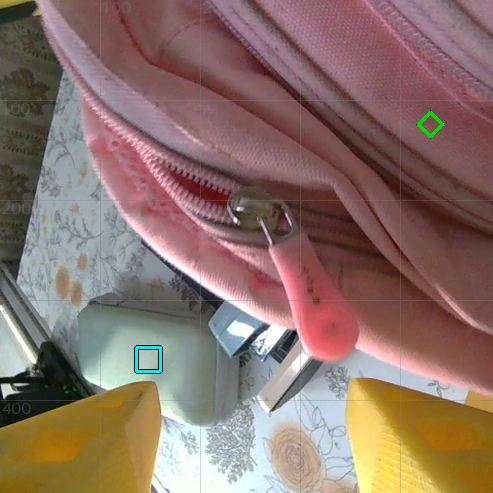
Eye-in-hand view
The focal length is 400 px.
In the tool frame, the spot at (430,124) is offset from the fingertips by 5 cm to the right, 6 cm up and 4 cm forward.
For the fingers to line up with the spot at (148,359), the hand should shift 7 cm to the left.
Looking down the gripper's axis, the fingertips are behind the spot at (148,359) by 15 cm.
